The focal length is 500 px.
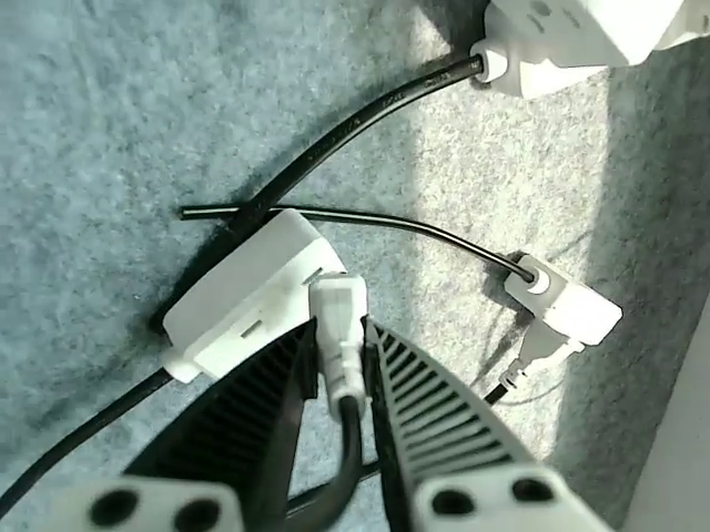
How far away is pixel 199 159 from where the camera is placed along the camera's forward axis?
5.17 inches

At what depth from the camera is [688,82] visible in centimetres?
21.7

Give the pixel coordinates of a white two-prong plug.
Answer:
(338, 309)

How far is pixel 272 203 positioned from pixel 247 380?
0.183 feet

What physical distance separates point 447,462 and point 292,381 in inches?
1.51

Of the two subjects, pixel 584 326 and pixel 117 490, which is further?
pixel 584 326

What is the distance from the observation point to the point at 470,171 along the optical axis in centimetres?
17.9

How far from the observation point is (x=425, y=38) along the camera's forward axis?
14.6cm

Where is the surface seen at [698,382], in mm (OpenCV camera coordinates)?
(243, 82, 355)

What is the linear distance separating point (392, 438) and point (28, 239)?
0.325ft

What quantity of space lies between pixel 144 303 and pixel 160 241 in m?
0.020

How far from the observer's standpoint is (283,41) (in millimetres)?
128

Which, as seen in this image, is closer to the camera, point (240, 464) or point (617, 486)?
point (240, 464)

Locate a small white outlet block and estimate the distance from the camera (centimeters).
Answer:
[246, 295], 13.9 centimeters

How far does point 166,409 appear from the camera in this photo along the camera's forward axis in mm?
164

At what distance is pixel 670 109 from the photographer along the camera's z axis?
0.220 m

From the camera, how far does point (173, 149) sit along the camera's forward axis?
0.127m

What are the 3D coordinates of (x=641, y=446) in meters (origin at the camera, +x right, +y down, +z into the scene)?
(0.230, 0.144, 0.403)

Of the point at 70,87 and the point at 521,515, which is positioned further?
the point at 70,87
